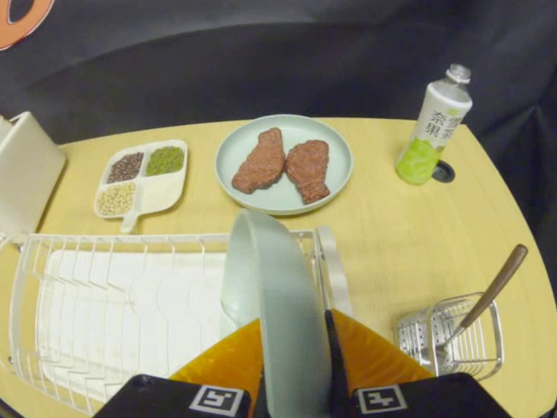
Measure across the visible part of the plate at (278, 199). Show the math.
Actual span ≈ 21.2 cm
Opposite edges: (215, 164), (352, 164)
Span in the image = 352 - 215 = 137 px
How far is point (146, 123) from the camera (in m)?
0.55
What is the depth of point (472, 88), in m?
0.57
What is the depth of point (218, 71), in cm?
47.9
